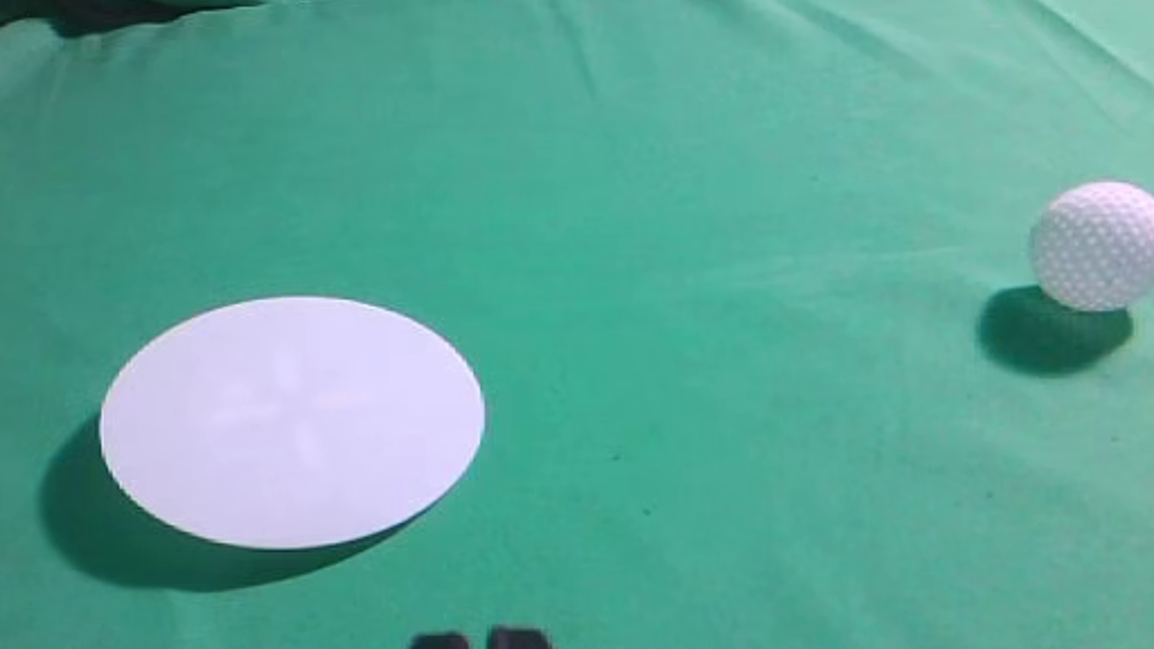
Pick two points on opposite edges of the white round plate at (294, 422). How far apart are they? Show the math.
Physical span ≈ 11.7 cm
Edges: (100, 422), (485, 422)
Span in pixels = 485 − 100 = 385 px
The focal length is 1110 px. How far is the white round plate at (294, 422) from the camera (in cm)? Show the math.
Depth = focal length × physical span / span in pixels = 1110 × 11.7 / 385 = 33.7 cm
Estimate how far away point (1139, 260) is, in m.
0.33
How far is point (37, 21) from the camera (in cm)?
64.8
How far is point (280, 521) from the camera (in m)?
0.31
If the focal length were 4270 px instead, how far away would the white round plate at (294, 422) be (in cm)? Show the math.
Depth = focal length × physical span / span in pixels = 4270 × 11.7 / 385 = 129.8 cm
